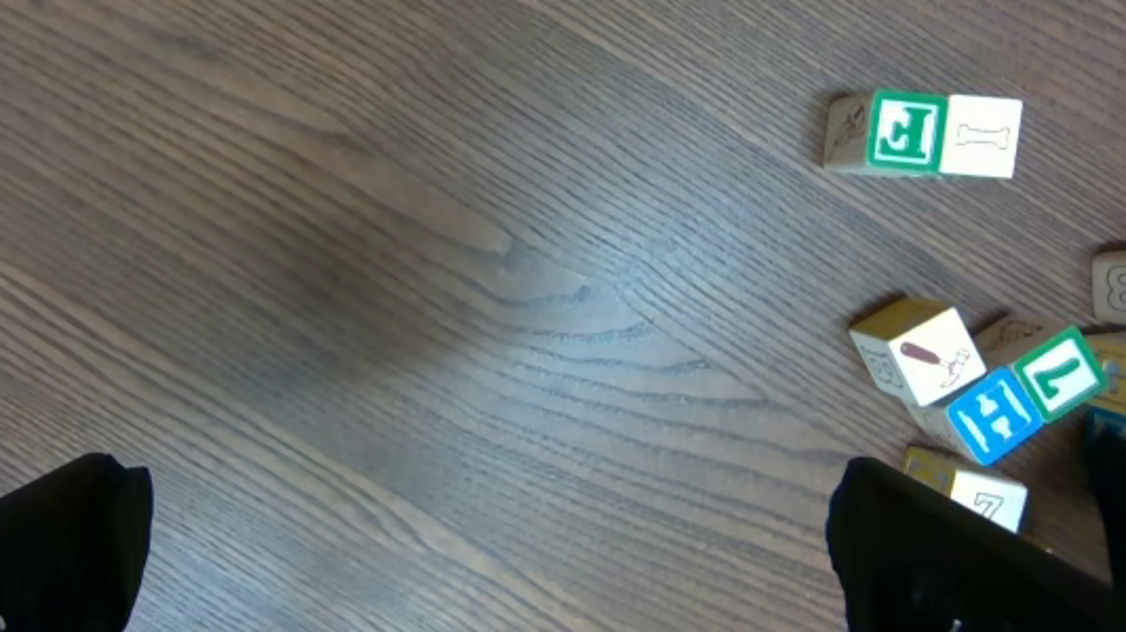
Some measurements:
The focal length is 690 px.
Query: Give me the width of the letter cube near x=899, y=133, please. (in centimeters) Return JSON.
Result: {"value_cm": 3.0}
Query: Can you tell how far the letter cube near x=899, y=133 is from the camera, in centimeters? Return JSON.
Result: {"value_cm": 26.3}
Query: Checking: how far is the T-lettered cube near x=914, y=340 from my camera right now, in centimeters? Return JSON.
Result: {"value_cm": 27.0}
